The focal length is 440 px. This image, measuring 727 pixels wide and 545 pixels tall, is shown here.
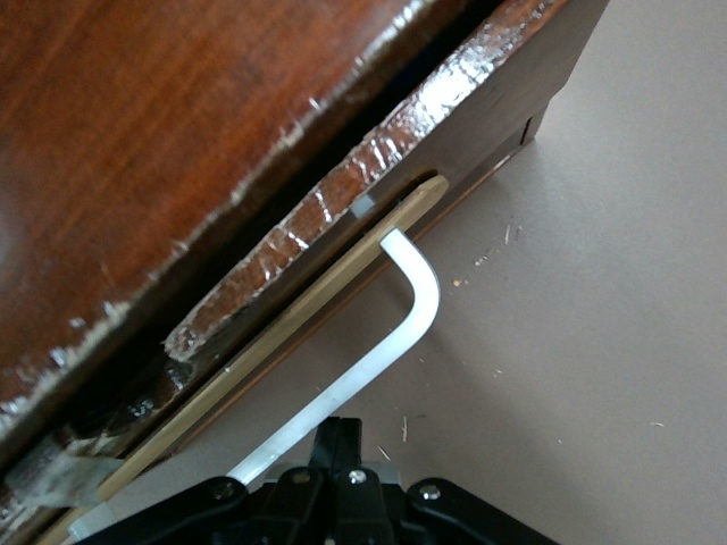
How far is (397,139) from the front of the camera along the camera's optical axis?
0.303 ft

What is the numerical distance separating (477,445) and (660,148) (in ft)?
0.691

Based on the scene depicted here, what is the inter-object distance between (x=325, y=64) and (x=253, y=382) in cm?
27.1

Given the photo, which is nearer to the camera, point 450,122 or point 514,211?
point 450,122

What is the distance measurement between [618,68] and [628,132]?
3.8 centimetres

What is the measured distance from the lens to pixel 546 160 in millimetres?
269

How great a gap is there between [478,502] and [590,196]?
8.58 inches

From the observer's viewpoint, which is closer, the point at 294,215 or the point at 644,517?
the point at 294,215

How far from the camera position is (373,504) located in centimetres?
10.2

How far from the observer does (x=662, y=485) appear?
25.6cm

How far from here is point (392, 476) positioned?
0.272 m

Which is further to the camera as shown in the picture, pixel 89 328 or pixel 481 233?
pixel 481 233

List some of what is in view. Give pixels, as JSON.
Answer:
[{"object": "white handle", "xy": [375, 353]}]

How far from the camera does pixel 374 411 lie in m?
0.299

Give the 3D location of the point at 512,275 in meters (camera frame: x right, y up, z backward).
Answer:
(0.091, 0.001, -0.275)

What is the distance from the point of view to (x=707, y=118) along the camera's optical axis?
0.813ft

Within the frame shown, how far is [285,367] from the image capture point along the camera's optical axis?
12.39 inches

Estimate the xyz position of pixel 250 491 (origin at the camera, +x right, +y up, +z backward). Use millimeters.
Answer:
(-81, -148, -303)
